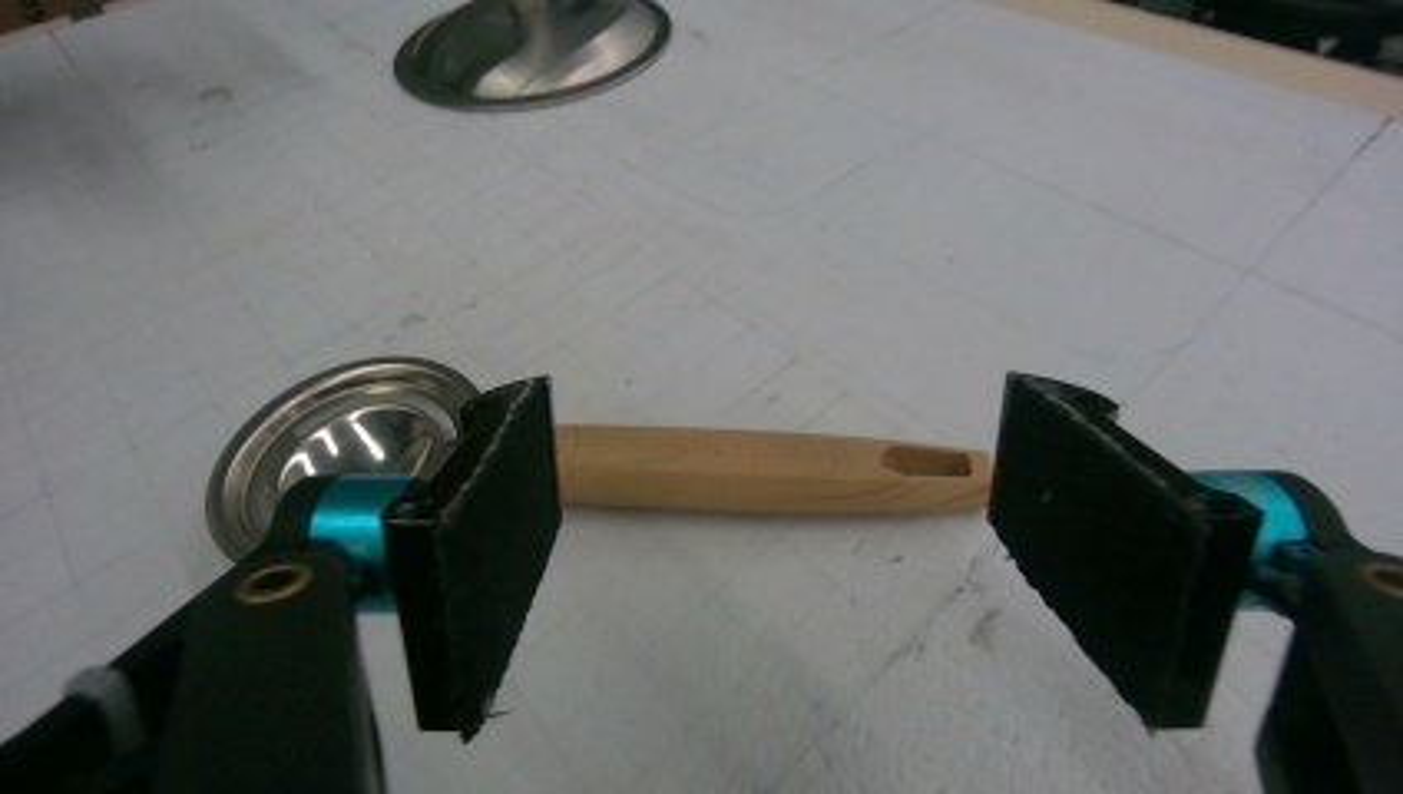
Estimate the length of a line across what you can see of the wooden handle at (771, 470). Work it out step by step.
Actual size ≈ 1.9 cm
Edge pixels: (770, 511), (773, 435)
Size in pixels = sqrt((773 - 770)^2 + (511 - 435)^2) = 76 px
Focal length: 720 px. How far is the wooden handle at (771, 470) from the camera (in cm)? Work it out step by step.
Depth = focal length * actual size / size in pixels = 720 * 1.9 / 76 = 18.0 cm
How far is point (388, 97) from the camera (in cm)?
35.6
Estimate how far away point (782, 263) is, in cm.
25.2
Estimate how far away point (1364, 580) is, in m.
0.062
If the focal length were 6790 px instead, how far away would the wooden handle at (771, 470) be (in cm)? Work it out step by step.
Depth = focal length * actual size / size in pixels = 6790 * 1.9 / 76 = 169.8 cm
